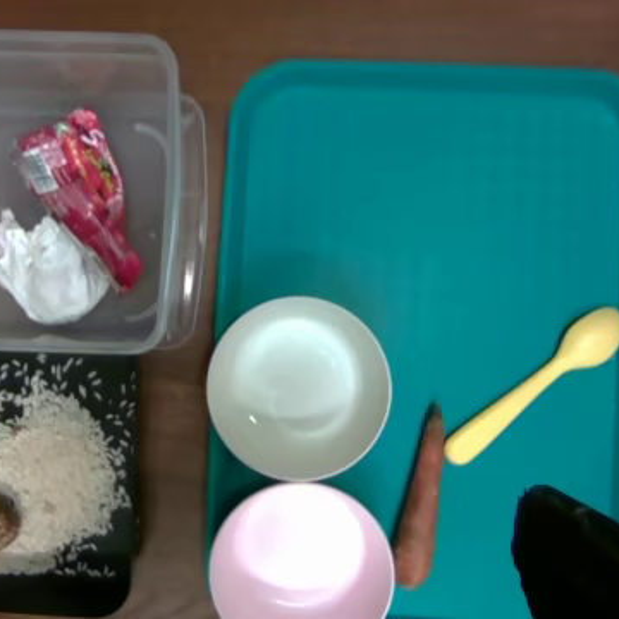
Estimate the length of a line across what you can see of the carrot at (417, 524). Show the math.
True size ≈ 12.3 cm
Edges: (410, 587), (430, 410)
Apparent size = √((430 - 410)² + (587 - 410)²) = 178 px
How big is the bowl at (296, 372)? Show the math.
True size ≈ 12.7 cm
Edges: (207, 389), (391, 389)
Apparent size = 391 - 207 = 184 px
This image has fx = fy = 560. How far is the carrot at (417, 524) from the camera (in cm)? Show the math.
Distance = focal length × true size / apparent size = 560 × 12.3 / 178 = 38.7 cm
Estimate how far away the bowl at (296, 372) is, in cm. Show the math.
Distance = focal length × true size / apparent size = 560 × 12.7 / 184 = 38.7 cm
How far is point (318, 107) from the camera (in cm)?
41.7
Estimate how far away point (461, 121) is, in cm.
41.2
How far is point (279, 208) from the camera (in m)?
0.42
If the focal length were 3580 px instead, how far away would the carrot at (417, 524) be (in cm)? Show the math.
Distance = focal length × true size / apparent size = 3580 × 12.3 / 178 = 247.4 cm
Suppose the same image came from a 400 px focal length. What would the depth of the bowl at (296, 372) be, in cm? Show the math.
Distance = focal length × true size / apparent size = 400 × 12.7 / 184 = 27.6 cm
